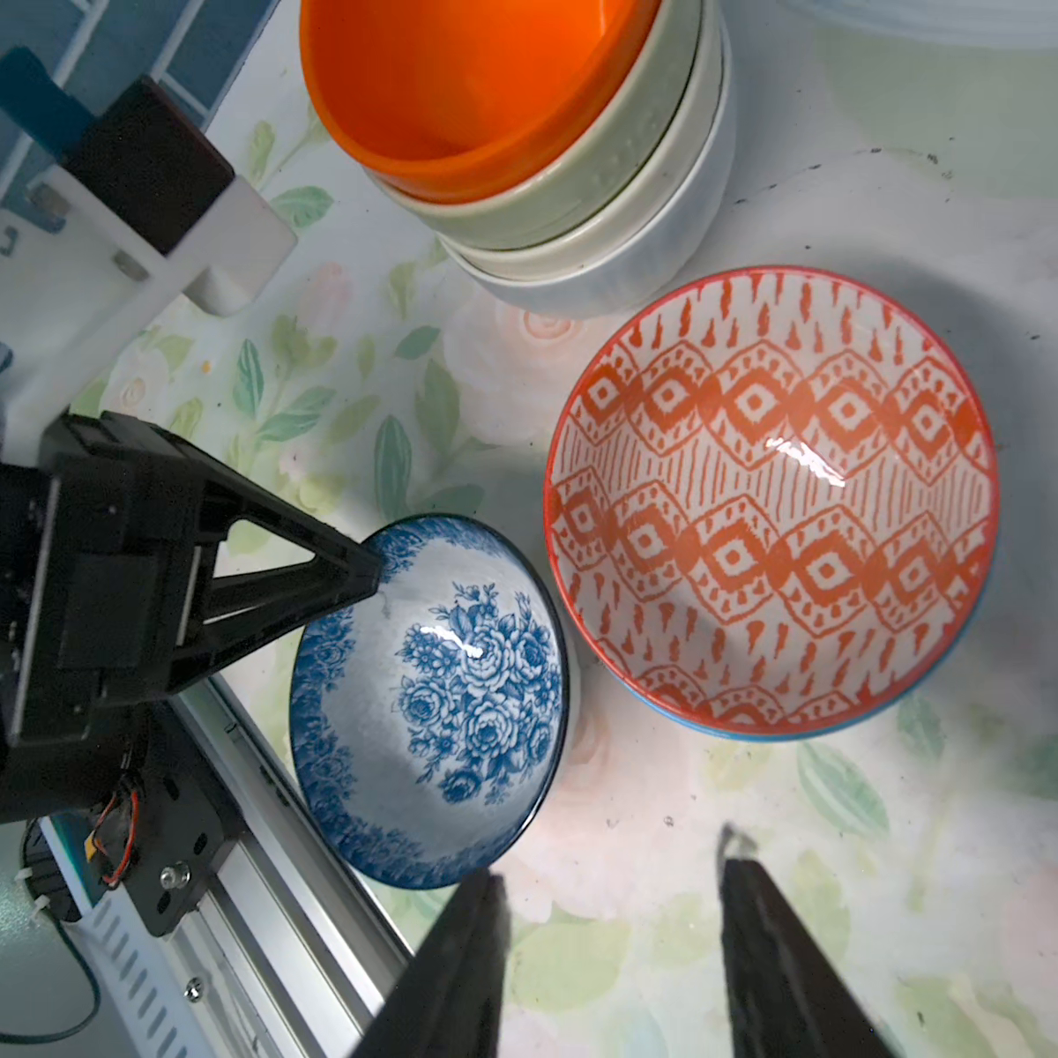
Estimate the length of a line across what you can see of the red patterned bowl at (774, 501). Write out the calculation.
True size: about 12.4 cm
Opposite edges: (608, 666), (936, 338)
Apparent size = sqrt((936 - 608)^2 + (666 - 338)^2) = 464 px
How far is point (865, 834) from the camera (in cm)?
19.8
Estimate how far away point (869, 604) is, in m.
0.183
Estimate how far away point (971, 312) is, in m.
0.211
